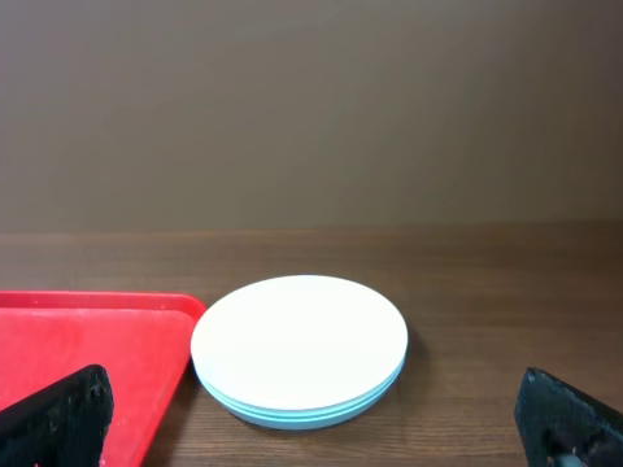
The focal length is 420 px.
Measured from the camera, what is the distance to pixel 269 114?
0.56 m

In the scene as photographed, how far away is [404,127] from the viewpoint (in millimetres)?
565

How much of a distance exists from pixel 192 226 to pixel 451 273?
1.231ft

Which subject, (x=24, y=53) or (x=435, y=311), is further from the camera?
(x=24, y=53)

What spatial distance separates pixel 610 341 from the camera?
376 millimetres

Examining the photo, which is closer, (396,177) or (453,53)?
(453,53)

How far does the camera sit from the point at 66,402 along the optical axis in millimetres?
78

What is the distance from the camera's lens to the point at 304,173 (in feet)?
1.96

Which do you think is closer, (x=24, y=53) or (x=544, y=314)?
(x=544, y=314)

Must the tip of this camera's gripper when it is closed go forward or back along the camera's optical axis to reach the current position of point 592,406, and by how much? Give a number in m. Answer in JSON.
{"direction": "back", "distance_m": 0.023}

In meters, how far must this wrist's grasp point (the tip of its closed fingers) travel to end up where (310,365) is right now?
0.27

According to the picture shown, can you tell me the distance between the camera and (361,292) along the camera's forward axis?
40.8 centimetres

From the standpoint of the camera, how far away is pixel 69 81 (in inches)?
21.76

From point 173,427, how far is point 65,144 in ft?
1.51

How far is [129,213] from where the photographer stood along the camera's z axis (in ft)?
2.07

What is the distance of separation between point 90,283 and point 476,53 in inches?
21.73

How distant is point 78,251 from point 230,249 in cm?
21.4

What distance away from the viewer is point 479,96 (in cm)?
54.6

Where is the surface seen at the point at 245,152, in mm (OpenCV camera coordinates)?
(-91, -113, 586)

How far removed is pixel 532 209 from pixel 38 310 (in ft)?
2.12

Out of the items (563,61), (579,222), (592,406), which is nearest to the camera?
(592,406)

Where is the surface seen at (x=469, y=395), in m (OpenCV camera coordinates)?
(0.123, 0.126, 0.327)

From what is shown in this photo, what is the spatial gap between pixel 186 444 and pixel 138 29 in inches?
18.97

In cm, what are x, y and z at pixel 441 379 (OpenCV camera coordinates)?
(10.6, 11.9, 34.2)

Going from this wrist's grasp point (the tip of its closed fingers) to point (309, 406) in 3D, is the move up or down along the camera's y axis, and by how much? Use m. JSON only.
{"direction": "down", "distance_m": 0.083}

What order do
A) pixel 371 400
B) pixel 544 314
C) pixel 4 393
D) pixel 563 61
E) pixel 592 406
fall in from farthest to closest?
pixel 563 61 → pixel 544 314 → pixel 4 393 → pixel 371 400 → pixel 592 406

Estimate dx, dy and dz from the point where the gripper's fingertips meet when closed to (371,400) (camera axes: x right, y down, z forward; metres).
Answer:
(0.042, 0.084, 0.203)
